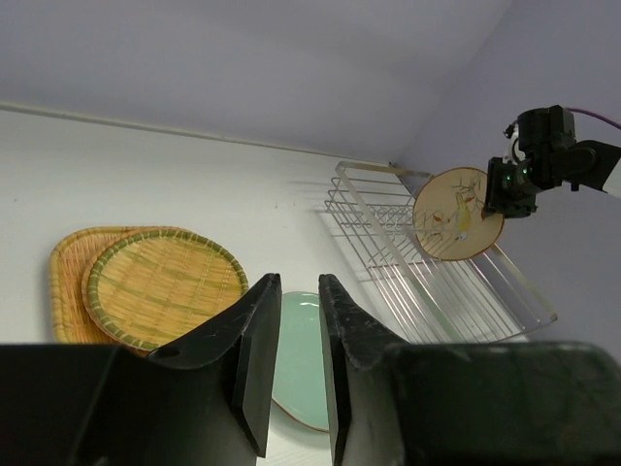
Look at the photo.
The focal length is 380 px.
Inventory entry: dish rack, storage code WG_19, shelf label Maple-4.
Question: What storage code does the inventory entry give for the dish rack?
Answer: The storage code given is WG_19.

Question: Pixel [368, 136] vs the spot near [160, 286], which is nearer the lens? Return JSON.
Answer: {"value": "spot near [160, 286]"}

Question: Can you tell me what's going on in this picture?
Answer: Seen from between dark gripper fingers, a white surface holds a woven round item, a pale green plate and a metal rack, where another robot gripper is holding a round plate.

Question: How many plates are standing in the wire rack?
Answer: There is one plate in the rack.

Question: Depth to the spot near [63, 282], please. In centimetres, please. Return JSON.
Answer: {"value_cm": 40.7}

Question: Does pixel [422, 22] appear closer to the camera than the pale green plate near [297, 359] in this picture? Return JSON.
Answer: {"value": false}

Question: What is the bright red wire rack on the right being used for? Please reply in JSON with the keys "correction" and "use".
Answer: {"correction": "The rack is not bright red; it is a pale, silvery metal colour.", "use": "It has a round plate in it, held by a black gripper."}

